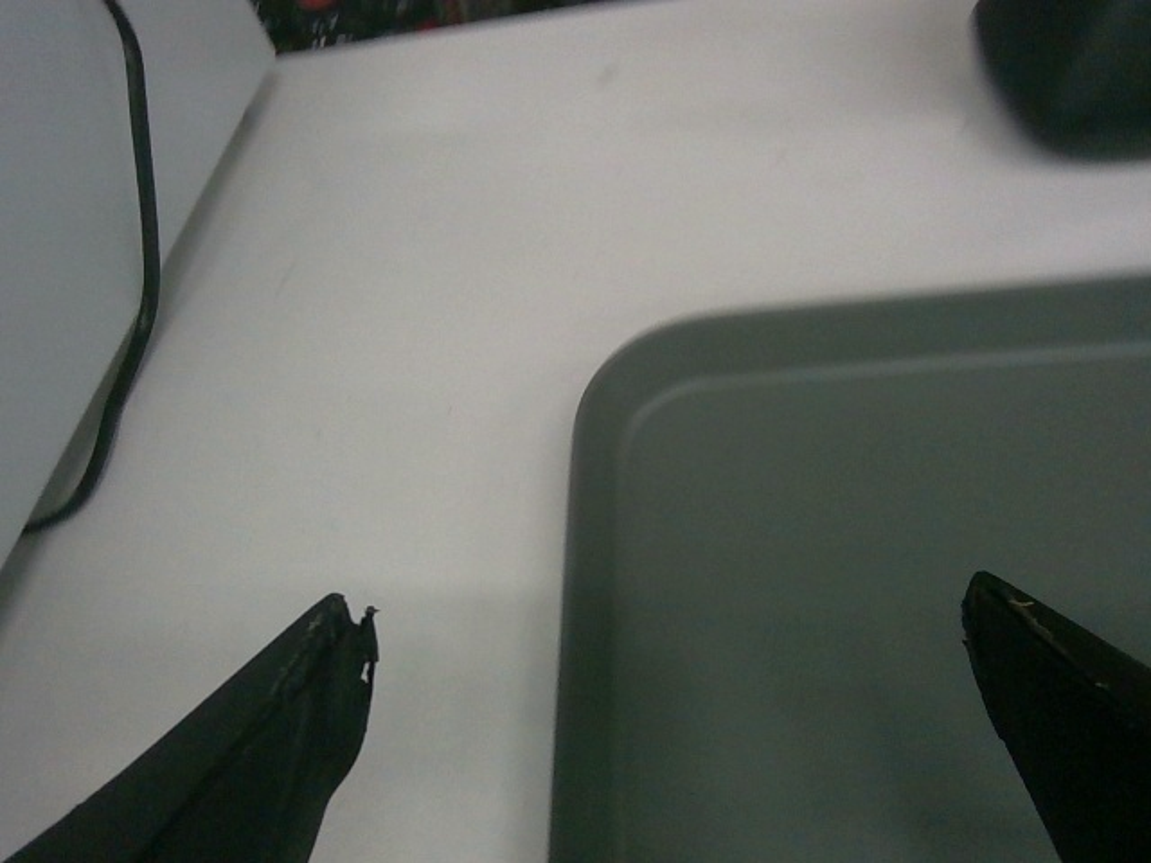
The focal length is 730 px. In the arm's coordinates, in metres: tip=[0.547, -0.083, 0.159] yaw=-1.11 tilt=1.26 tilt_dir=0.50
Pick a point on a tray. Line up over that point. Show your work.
Tray: pixel (797, 480)
Going straight down, the gripper lands at: (670, 743)
Offset right in the image ≈ 0.036 m
Offset up in the image ≈ 0.057 m
Image right, in the arm's axes = (cos(yaw), sin(yaw)) = (cos(-1.11), sin(-1.11)) = (0.445, -0.896)
Image up, in the arm's axes = (-sin(yaw), cos(yaw)) = (0.896, 0.445)
Move = offset right × image right + offset up × image up = 0.036 × (0.445, -0.896) + 0.057 × (0.896, 0.445) = (0.067, -0.007) m
New position = tip + move = (0.547, -0.083) + (0.067, -0.007) = (0.614, -0.090) m
Distance to move = √(0.067² + (-0.007)²) = 0.067 m
Lined up to begin with (within 0.02 m)? 0.067 ≥ 0.02, so no
